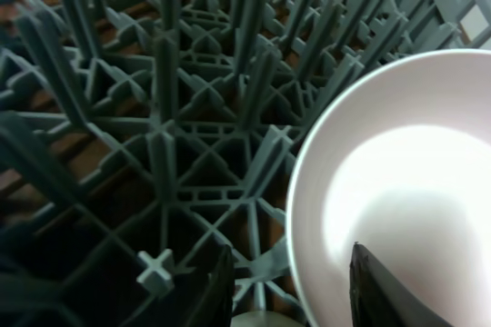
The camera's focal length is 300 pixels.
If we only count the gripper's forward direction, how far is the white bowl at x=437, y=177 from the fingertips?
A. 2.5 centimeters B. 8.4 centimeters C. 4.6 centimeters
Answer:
C
